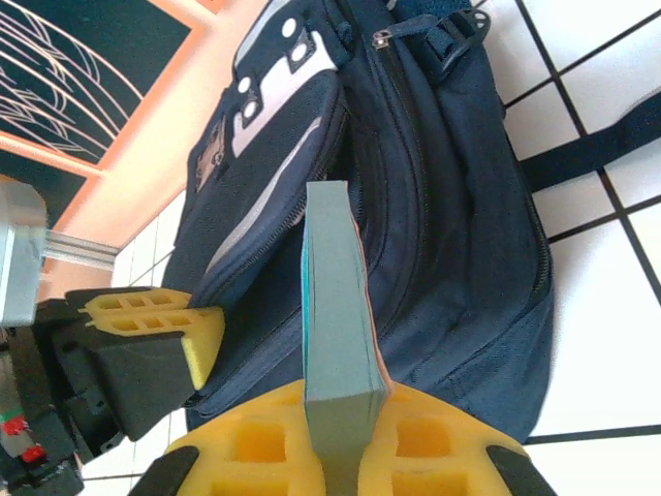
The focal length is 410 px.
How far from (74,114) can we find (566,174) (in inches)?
23.10

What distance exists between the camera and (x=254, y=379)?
0.735 ft

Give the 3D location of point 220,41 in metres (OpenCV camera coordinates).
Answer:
(-0.125, -0.239, 0.460)

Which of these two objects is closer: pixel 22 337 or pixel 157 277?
pixel 22 337

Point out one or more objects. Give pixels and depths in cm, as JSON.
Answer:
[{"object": "thin teal-grey book", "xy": [336, 300], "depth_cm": 7.7}]

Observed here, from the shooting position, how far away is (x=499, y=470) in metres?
0.06

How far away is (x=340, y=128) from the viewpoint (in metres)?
0.21

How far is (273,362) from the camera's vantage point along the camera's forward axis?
0.707ft

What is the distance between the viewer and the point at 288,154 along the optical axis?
23.9 cm

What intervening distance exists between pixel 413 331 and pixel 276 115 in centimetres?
16.6

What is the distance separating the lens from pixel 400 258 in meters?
0.19

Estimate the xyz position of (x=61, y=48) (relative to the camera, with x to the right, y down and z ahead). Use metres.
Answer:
(-0.304, -0.231, 0.457)

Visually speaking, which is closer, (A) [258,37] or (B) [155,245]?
(A) [258,37]

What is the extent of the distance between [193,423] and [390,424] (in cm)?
22.7

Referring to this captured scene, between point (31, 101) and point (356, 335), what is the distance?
629 millimetres

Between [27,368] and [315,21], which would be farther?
[315,21]

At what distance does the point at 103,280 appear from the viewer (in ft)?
2.76

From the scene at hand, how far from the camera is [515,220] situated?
217 mm
